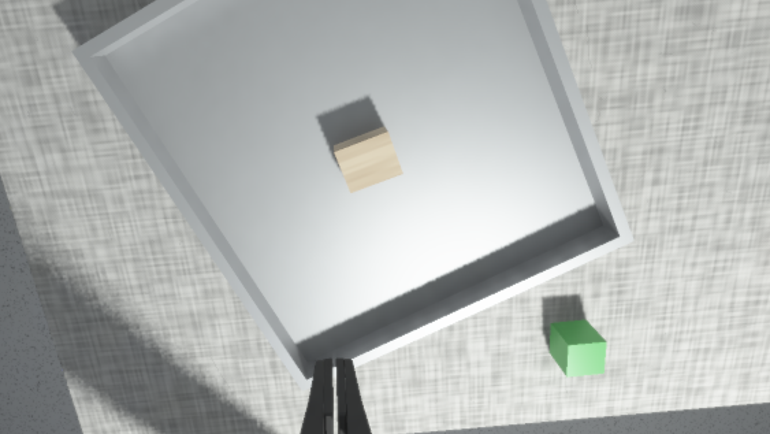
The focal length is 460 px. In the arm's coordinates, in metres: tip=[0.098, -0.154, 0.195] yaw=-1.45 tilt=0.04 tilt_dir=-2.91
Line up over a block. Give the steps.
Block: at (368, 159)
Where the gripper would land: (329, 176)
Offset right in the image ≈ 0.023 m
Offset up in the image ≈ 0.014 m
Image right, in the arm's axes = (cos(yaw), sin(yaw)) = (cos(-1.45), sin(-1.45)) = (0.121, -0.993)
Image up, in the arm's axes = (-sin(yaw), cos(yaw)) = (0.993, 0.121)
Move = offset right × image right + offset up × image up = 0.023 × (0.121, -0.993) + 0.014 × (0.993, 0.121) = (0.017, -0.021) m
Goal = tip + move = (0.098, -0.154) + (0.017, -0.021) = (0.115, -0.175) m
Distance to move = √(0.017² + (-0.021)²) = 0.027 m
Lined up before moving (within 0.02 m)? 0.027 ≥ 0.02, so no
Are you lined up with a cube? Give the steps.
Cube: at (577, 348)
Where the gripper would land: (329, 176)
Offset right in the image ≈ 0.156 m
Offset up in the image ≈ -0.115 m
Image right, in the arm's axes = (cos(yaw), sin(yaw)) = (cos(-1.45), sin(-1.45)) = (0.121, -0.993)
Image up, in the arm's axes = (-sin(yaw), cos(yaw)) = (0.993, 0.121)
Move = offset right × image right + offset up × image up = 0.156 × (0.121, -0.993) + (-0.115) × (0.993, 0.121) = (-0.095, -0.169) m
Goal = tip + move = (0.098, -0.154) + (-0.095, -0.169) = (0.003, -0.323) m
Distance to move = √((-0.095)² + (-0.169)²) = 0.194 m
Lined up (within 0.02 m)? 0.194 ≥ 0.02, so no
